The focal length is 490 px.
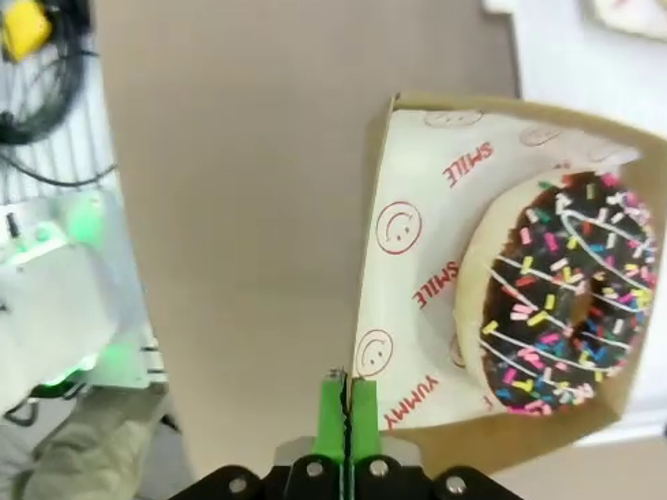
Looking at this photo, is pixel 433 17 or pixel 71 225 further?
pixel 71 225

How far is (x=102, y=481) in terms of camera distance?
2.970 feet

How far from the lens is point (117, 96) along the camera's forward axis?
1.017ft

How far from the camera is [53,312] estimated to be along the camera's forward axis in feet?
1.418

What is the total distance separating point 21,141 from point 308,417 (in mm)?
439

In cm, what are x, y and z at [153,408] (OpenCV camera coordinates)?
(-45.6, 39.8, 115.1)

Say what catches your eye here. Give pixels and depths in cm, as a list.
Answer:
- donut (565, 296): 16.4 cm

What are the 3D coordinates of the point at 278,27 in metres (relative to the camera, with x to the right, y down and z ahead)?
(-0.033, -0.137, 0.283)

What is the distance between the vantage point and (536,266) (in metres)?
0.160

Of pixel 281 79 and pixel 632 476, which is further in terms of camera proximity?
pixel 632 476

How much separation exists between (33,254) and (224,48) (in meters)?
0.323

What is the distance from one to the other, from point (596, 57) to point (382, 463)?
0.855 ft

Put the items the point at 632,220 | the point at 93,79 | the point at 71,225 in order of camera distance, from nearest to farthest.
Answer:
the point at 632,220 < the point at 93,79 < the point at 71,225

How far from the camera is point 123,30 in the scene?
29.6 cm

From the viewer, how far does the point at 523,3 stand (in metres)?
0.246

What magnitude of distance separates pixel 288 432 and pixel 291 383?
47 millimetres

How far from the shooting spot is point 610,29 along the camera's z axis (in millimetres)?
240

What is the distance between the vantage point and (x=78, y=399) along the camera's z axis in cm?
107.8
